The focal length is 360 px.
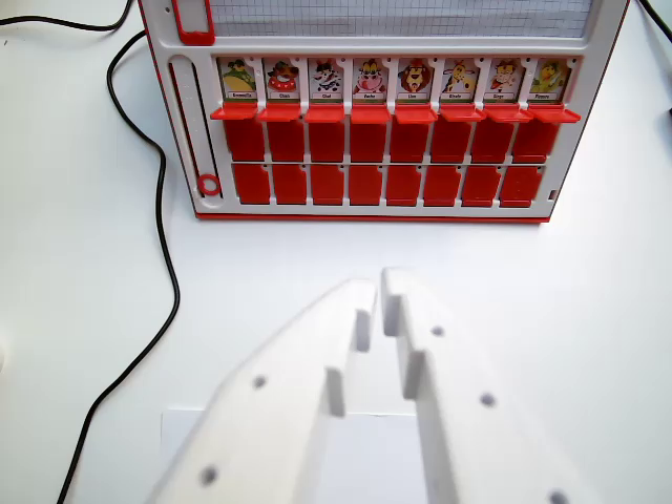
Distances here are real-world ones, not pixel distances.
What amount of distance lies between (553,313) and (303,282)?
0.20 m

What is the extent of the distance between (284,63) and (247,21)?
1.29 inches

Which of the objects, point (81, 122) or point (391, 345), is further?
point (81, 122)

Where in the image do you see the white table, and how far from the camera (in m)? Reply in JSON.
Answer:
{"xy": [84, 315], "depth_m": 0.292}

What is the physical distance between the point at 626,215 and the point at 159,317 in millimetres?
402

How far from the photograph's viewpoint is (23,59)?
1.212ft

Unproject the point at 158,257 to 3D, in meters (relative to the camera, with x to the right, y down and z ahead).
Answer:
(-0.152, 0.016, 0.309)

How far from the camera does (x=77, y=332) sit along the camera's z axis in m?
0.29

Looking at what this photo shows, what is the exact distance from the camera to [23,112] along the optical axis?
0.35 m

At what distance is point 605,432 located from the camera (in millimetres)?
256

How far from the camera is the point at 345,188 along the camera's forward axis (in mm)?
300

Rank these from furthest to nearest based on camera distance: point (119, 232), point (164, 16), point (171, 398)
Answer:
point (119, 232) → point (171, 398) → point (164, 16)

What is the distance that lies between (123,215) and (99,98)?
0.13 meters

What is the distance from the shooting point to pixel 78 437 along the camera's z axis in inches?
10.34

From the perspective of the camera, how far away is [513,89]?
256 millimetres

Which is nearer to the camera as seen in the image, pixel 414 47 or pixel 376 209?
pixel 414 47

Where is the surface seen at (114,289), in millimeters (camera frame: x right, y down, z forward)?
(-182, 42, 299)

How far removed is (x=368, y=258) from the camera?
12.08 inches

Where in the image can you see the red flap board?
(210, 126)
